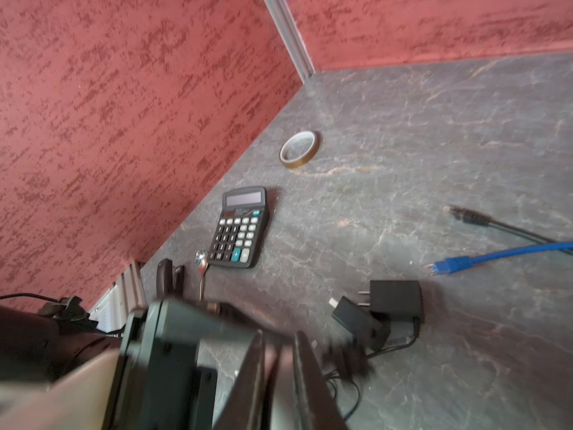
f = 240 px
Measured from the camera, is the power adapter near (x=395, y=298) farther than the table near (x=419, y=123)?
No.
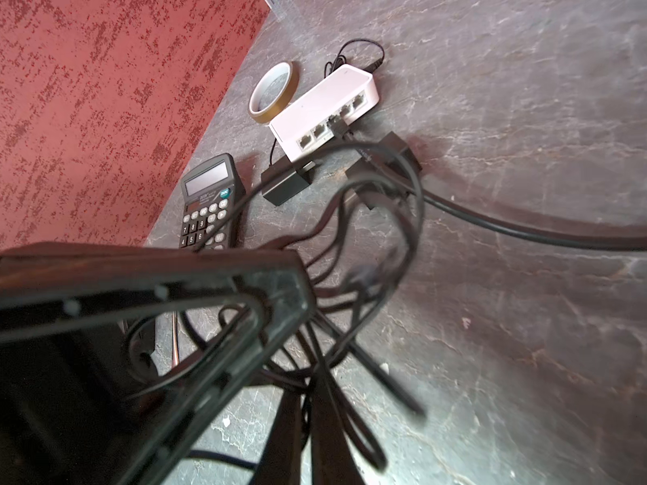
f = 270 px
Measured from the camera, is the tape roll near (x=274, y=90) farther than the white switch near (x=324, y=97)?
Yes.
